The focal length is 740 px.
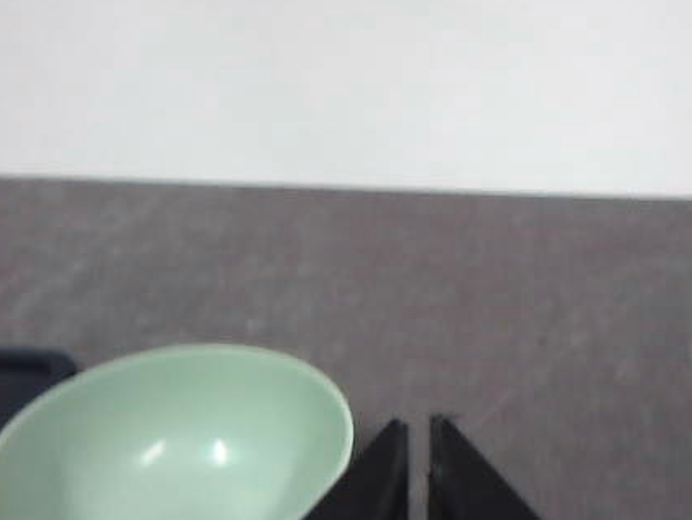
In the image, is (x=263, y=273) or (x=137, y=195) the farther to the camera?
(x=137, y=195)

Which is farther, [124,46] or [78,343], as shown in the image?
[124,46]

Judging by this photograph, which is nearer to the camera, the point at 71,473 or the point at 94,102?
the point at 71,473

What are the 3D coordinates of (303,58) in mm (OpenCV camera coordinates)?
(-39, -186, 695)

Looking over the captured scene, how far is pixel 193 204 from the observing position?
27.39 inches

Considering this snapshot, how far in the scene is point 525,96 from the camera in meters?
0.682

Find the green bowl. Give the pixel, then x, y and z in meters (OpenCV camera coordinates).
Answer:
(165,479), at (-0.083, 0.101, 0.353)

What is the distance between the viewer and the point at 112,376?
0.347m

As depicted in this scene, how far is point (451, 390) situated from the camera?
41.2 cm

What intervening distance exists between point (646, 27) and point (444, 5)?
0.594 ft

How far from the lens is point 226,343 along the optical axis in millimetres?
468

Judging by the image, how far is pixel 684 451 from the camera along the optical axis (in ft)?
1.172

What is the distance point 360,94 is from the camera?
0.702m

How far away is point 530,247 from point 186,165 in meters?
0.354

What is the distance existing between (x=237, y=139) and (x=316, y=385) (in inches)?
17.62

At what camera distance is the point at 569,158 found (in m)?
0.699

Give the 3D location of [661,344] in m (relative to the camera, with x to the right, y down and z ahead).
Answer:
(0.198, 0.053, 0.451)

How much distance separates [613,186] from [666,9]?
0.166 metres
